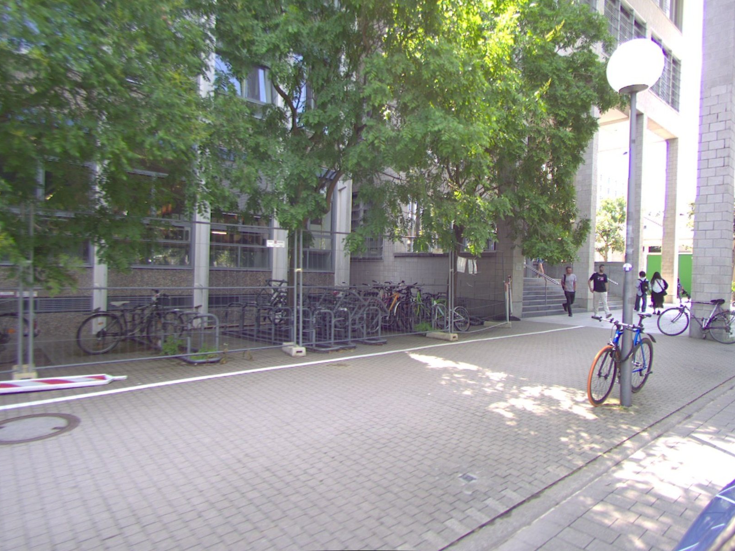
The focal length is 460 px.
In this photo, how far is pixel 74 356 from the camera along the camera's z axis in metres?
6.79

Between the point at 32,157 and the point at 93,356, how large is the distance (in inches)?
131

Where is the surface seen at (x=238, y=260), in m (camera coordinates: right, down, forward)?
(-4.25, -0.48, 14.99)

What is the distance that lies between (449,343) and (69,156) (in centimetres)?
656

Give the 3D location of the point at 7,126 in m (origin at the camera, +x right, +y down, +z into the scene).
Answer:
(-3.51, -1.40, 4.41)

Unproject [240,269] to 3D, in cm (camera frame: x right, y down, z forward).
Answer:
(-415, -19, 1497)

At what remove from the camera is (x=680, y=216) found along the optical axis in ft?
82.4

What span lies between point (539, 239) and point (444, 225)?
7.00 feet

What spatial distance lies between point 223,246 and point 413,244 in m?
9.03

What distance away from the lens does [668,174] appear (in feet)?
83.5

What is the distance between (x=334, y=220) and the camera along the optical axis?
687 inches

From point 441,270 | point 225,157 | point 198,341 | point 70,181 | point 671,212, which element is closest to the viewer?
point 70,181

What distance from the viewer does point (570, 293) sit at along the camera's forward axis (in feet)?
52.9

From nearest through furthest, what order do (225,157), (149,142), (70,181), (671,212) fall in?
(149,142)
(70,181)
(225,157)
(671,212)

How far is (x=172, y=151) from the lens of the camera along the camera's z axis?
18.1 feet

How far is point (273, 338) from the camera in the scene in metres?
9.26

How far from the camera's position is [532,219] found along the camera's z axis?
8947 millimetres

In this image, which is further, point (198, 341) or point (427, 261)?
point (427, 261)

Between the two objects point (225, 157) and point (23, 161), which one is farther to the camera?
point (225, 157)

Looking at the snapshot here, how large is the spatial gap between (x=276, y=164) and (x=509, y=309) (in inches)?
315

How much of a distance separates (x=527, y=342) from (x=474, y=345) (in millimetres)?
1366

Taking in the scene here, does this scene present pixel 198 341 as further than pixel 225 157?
Yes

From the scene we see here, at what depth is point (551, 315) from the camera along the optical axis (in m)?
15.7
